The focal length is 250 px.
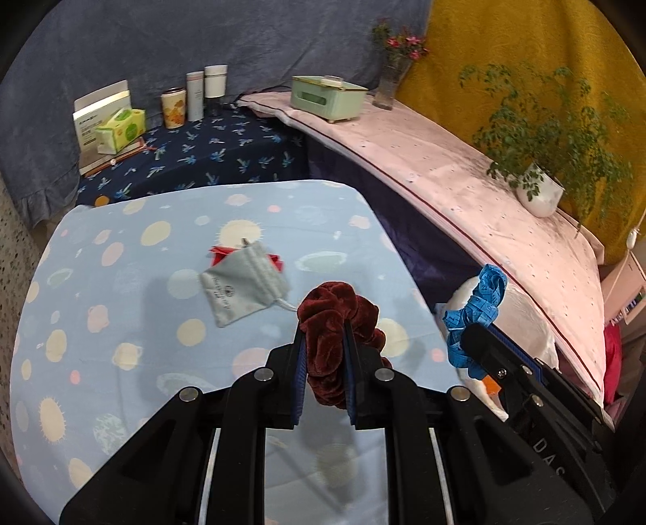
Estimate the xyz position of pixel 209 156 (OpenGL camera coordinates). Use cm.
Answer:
(-29.3, 27.1, -54.7)

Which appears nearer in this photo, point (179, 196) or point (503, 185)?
point (179, 196)

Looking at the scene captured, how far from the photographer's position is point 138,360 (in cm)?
20.1

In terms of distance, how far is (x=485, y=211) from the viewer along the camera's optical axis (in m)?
0.472

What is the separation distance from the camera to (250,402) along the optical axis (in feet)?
0.211

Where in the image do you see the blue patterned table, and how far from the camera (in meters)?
(121,323), 0.220 meters

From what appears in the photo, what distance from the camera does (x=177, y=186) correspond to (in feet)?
1.706

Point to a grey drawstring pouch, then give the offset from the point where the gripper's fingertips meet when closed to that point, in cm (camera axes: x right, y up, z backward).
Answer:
[242, 283], offset (-9.3, 1.0, -14.4)

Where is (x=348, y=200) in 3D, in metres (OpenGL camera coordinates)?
(0.046, 0.114, -0.448)

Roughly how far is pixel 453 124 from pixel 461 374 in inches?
42.11

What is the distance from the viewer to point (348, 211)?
42.3 cm

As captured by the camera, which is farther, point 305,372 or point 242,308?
point 242,308

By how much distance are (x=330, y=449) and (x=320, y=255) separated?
24.4 centimetres

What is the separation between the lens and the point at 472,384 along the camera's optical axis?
23.3 centimetres

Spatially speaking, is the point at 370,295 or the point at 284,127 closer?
the point at 370,295

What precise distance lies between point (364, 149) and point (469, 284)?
370 mm

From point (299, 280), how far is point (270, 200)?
0.169m

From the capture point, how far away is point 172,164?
1.636 feet

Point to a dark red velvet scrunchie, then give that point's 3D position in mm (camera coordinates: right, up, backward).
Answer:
(337, 311), at (6, -22, -112)

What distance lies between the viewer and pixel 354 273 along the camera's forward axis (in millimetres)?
334
